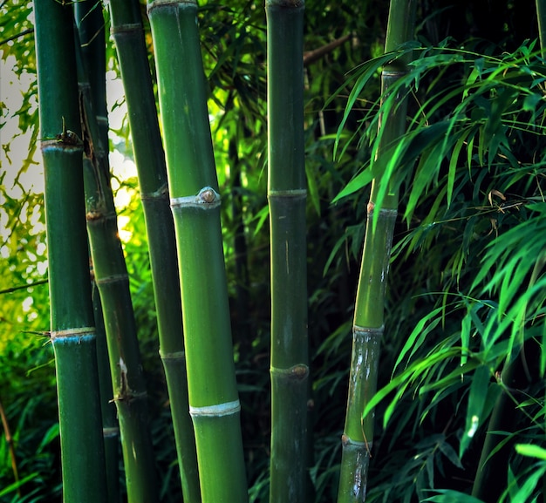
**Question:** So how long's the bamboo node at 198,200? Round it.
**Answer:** 0.1 meters, roughly.

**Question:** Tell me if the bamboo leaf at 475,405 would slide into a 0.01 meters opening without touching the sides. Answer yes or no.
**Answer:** no

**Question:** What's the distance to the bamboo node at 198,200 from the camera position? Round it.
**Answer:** 1.8 meters from the camera.

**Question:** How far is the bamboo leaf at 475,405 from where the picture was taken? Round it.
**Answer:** That's 1.5 meters.

